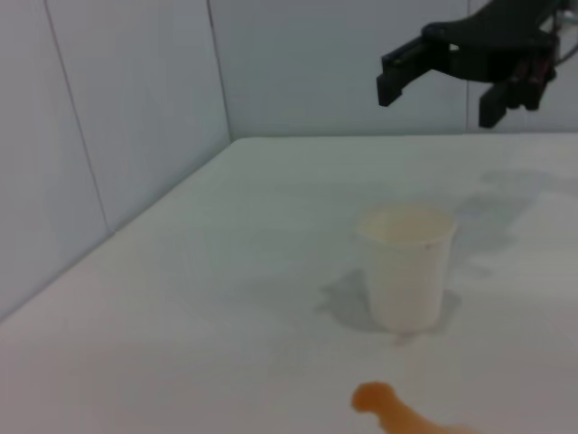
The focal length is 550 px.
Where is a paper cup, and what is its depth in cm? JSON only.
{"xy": [405, 268], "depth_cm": 37.9}
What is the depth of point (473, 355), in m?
0.39
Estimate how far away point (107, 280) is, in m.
0.52
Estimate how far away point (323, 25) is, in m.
0.81
